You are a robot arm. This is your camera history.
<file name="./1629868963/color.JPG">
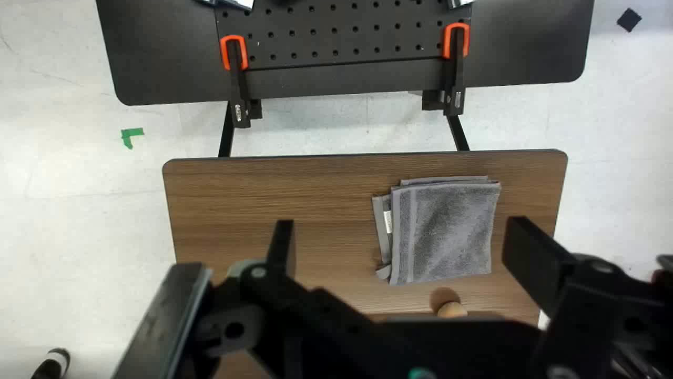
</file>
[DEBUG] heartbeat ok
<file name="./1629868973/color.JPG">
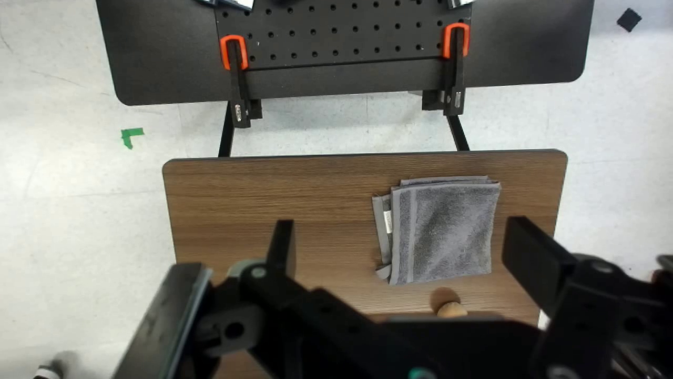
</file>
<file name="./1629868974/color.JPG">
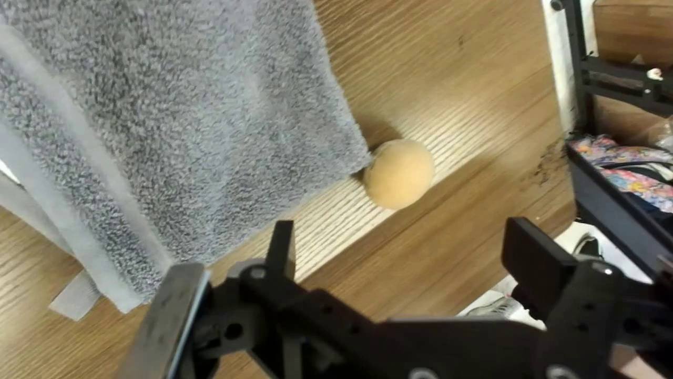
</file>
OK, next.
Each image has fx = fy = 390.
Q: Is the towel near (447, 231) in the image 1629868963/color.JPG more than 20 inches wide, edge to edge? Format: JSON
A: {"value": false}
